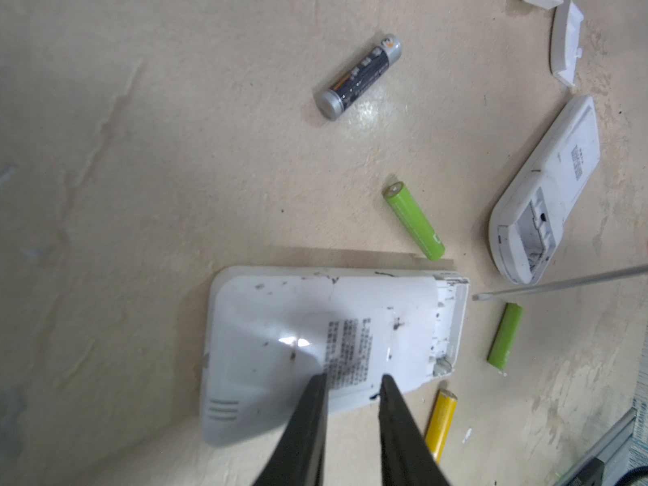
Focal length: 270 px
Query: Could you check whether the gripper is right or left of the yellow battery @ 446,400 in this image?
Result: left
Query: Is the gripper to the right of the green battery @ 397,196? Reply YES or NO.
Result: NO
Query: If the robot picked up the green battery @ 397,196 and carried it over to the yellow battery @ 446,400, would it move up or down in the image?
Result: down
